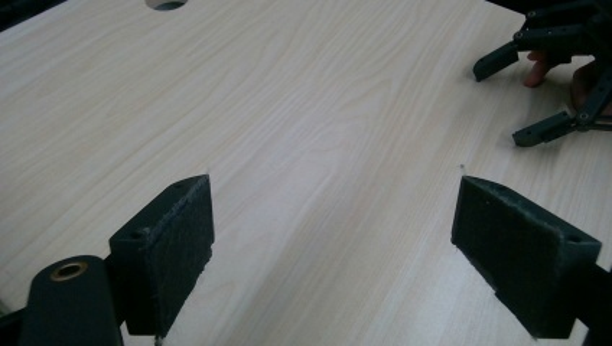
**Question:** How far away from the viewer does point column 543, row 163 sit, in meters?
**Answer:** Approx. 0.274 meters

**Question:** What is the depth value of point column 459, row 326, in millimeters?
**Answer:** Approx. 202 millimeters

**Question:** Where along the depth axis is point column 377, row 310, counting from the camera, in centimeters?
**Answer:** Approx. 20.5 centimeters

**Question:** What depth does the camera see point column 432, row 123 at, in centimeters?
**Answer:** Approx. 29.2 centimeters

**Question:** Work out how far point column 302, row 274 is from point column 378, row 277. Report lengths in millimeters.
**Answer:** Approx. 53 millimeters

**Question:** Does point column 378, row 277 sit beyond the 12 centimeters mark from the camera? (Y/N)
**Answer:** Y

